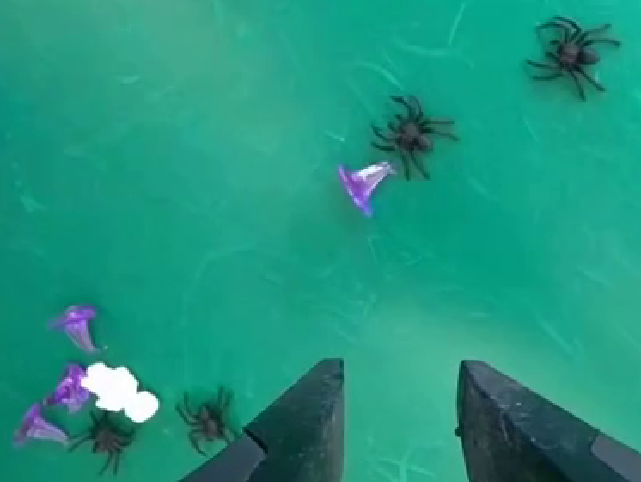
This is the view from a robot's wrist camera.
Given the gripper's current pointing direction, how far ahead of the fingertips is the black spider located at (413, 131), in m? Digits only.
0.141

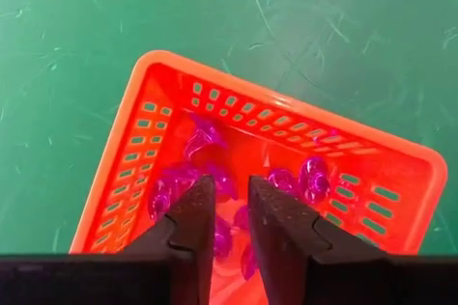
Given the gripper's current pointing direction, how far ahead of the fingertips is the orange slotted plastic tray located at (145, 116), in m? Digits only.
0.018

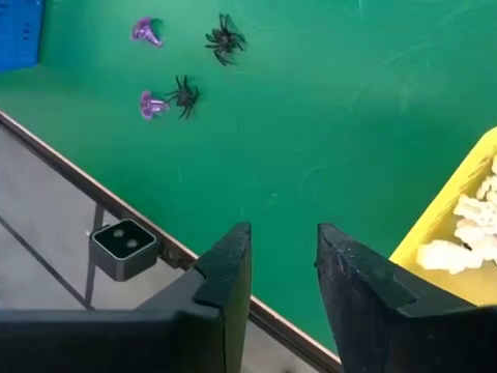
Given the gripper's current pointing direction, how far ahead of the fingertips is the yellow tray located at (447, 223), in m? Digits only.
0.069

